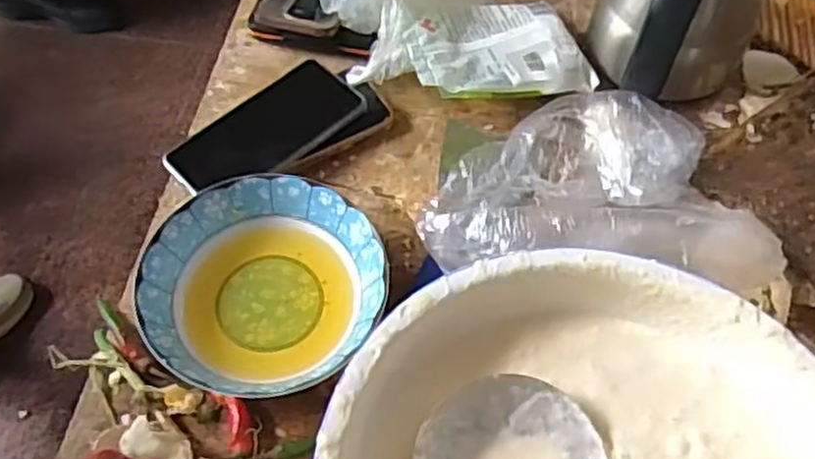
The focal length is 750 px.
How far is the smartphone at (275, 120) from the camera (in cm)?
62.9
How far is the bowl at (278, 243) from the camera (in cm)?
54.0
